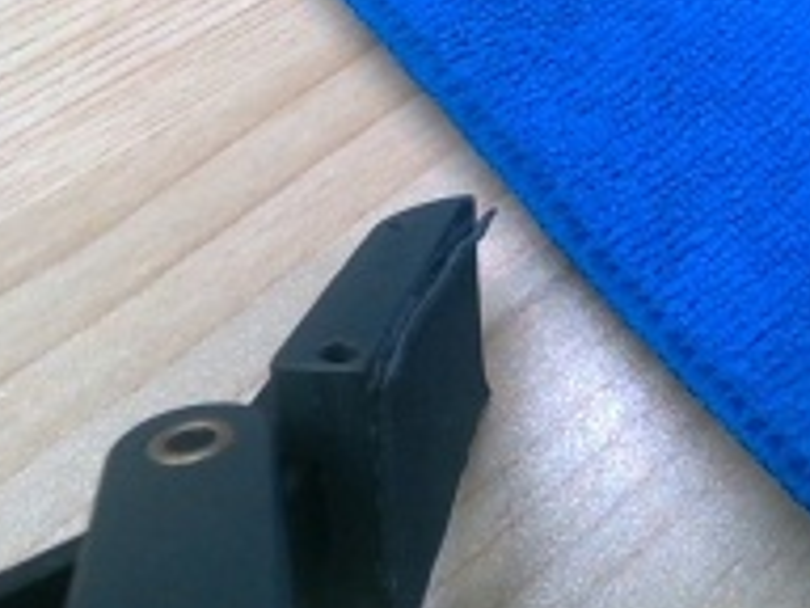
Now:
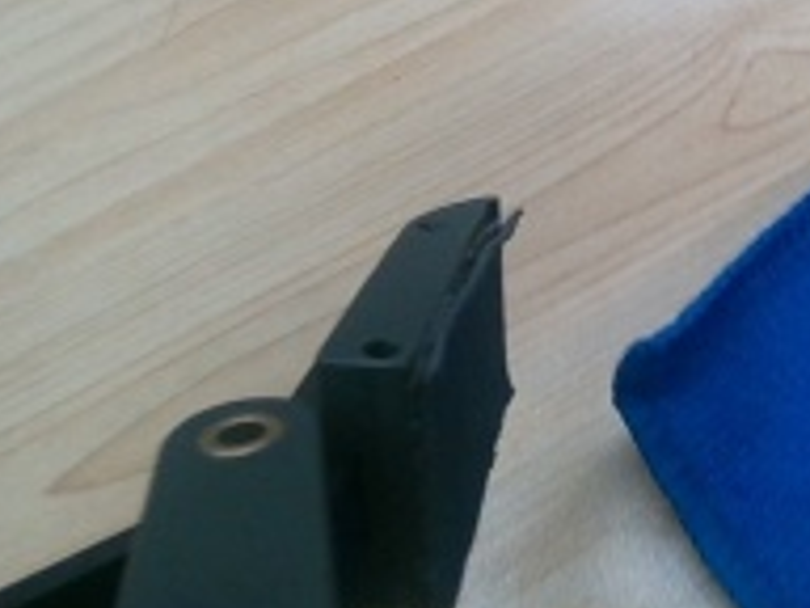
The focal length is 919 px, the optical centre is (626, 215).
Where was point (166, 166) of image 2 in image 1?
out of view
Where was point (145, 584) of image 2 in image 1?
on the gripper
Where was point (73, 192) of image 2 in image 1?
out of view
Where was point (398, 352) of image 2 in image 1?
on the gripper
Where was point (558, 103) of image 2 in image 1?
out of view
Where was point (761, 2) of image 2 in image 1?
out of view
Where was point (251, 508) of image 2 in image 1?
on the gripper
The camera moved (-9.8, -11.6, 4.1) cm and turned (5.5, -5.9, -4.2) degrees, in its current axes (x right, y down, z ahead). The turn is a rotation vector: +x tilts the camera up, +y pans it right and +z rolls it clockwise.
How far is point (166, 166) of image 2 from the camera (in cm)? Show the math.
In image 1: out of view, so can't triangulate
Depth ≈ 17.4 cm
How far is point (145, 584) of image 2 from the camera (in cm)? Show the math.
In image 1: it moves with the camera, so can't triangulate
Depth ≈ 5.4 cm
